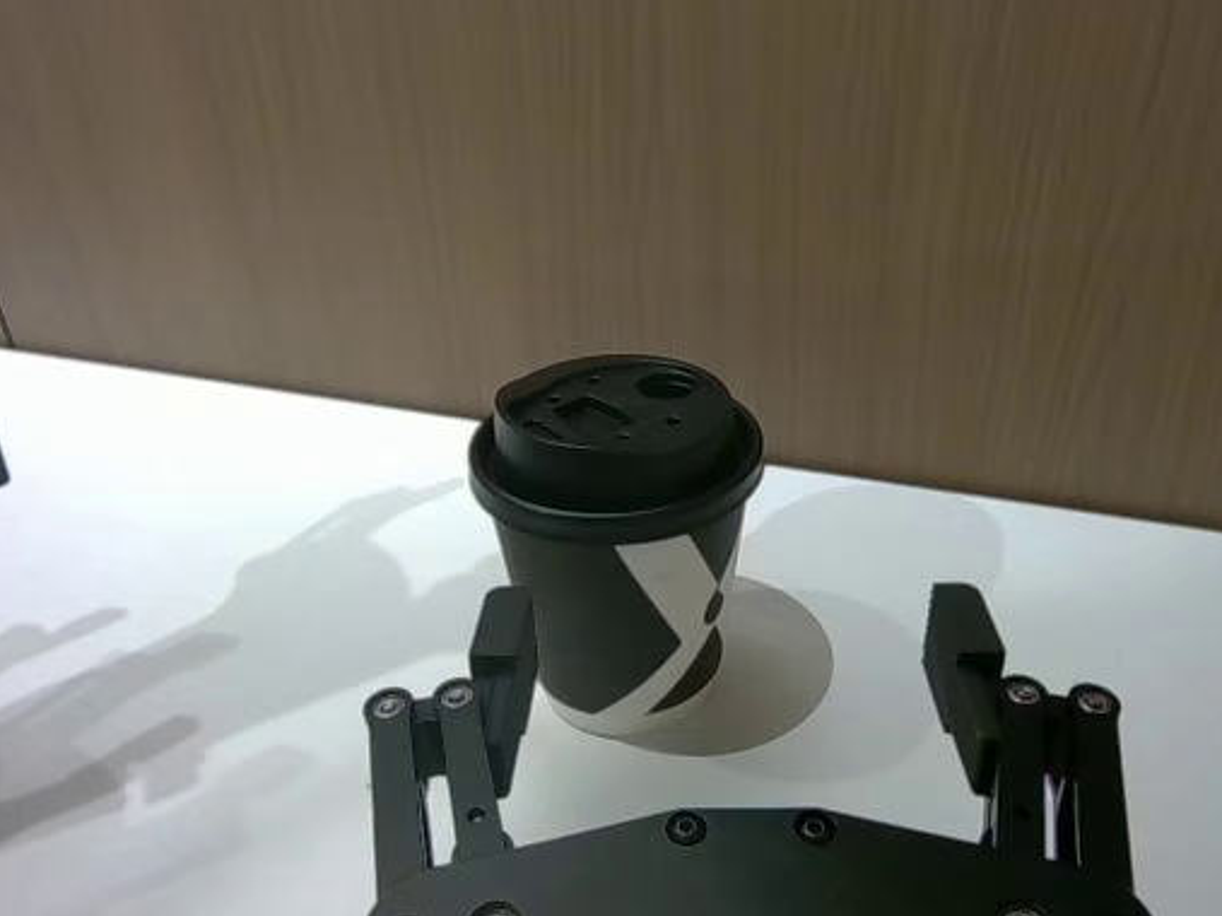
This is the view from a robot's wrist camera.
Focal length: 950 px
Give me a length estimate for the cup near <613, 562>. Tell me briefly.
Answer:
115 millimetres or so.
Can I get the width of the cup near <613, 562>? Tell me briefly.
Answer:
That'd be about 78 millimetres.
